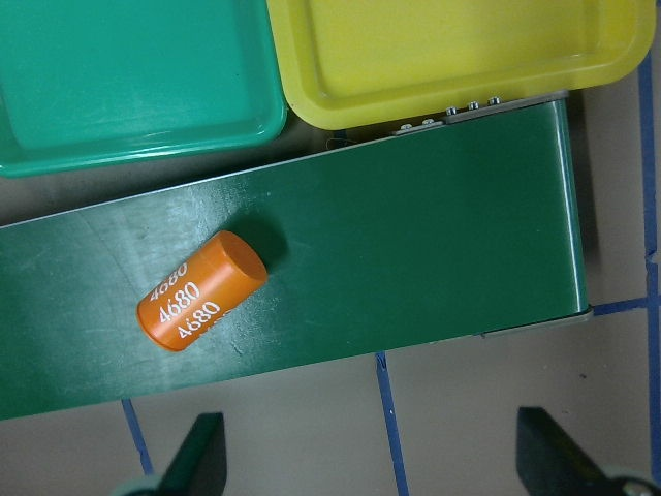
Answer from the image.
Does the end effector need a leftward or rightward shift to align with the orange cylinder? Left, that's it.
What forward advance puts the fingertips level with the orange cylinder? It's 15.1 centimeters.
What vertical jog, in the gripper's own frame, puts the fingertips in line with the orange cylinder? Move 2.6 centimeters up.
